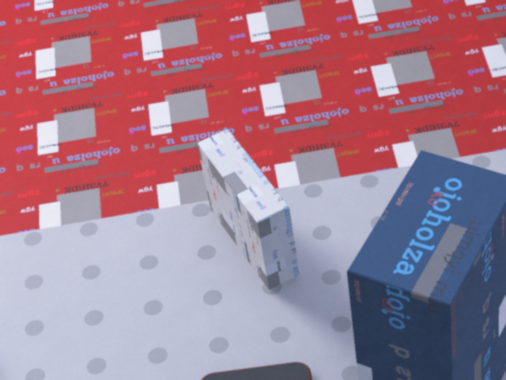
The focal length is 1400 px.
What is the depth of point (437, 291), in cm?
75.0
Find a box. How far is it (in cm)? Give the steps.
Position in the image: (249, 208)
Opposite edges: (201, 141), (298, 274)
Span in the image = √((298 − 201)² + (274 − 141)²) = 165 px
True span ≈ 11.6 cm
Distance = focal length × true span ÷ span in the image = 1400 × 11.6 ÷ 165 = 98.4 cm
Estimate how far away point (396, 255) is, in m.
0.77
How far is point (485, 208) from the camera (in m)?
0.79
